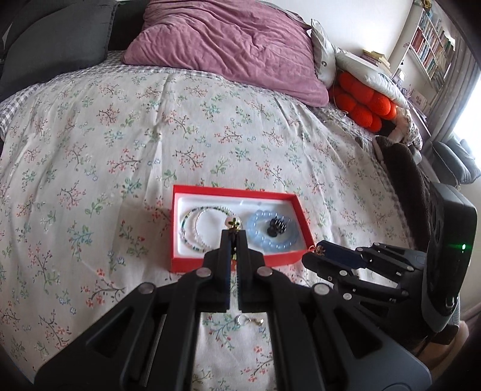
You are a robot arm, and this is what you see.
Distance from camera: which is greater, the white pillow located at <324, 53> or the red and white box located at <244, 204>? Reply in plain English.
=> The more distant is the white pillow.
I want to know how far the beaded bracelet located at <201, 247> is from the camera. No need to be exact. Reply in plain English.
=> Around 8 inches.
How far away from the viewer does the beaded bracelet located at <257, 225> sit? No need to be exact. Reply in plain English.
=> Looks like 9 inches.
